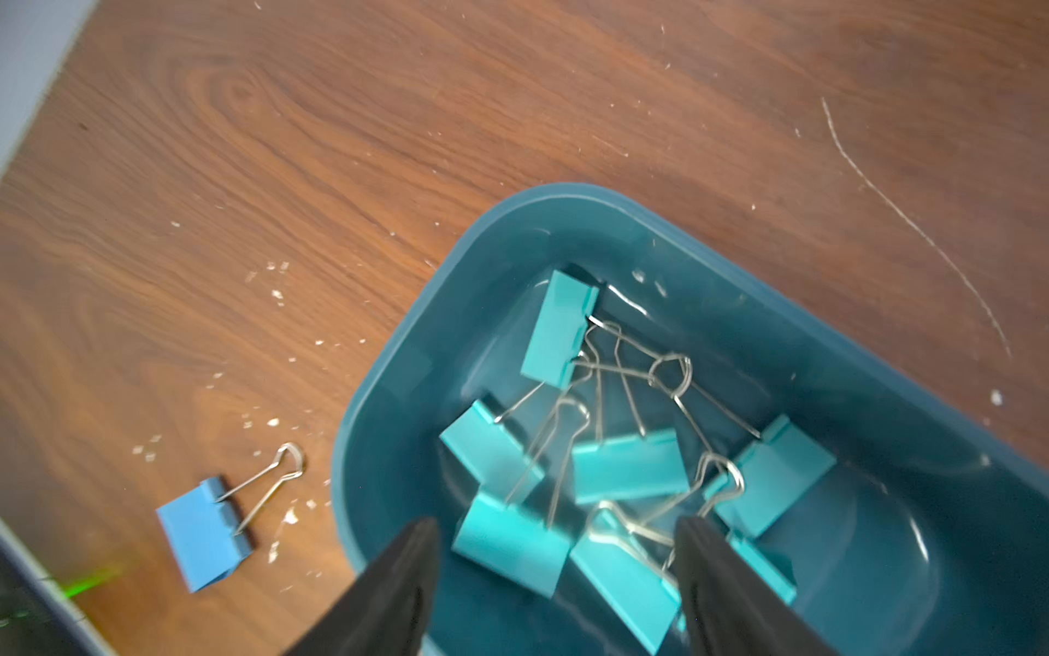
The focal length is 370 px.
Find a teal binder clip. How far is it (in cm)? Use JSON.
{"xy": [570, 299], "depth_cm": 18.4}
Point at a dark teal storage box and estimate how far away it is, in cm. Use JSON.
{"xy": [912, 543], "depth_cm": 15.8}
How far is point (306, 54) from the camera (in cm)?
26.5
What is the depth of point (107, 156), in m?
0.29
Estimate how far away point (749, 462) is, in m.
0.17
